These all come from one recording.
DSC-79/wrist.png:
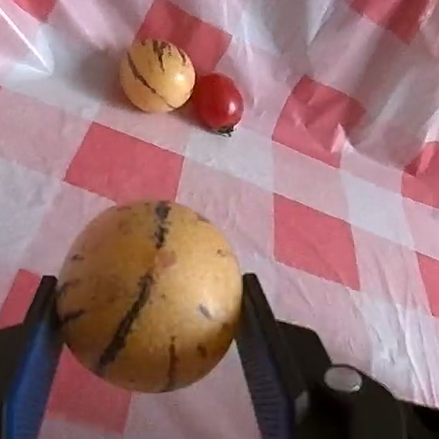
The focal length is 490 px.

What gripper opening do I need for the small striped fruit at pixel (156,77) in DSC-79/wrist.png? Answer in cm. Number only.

4.6

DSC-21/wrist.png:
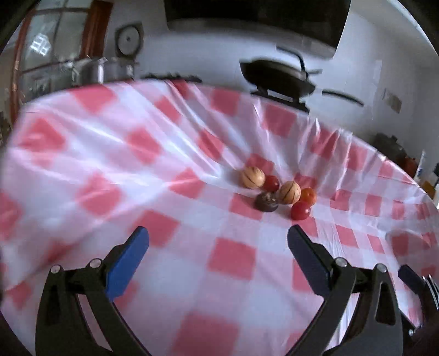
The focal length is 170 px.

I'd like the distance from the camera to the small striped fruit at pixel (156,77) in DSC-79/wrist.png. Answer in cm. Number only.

27.5

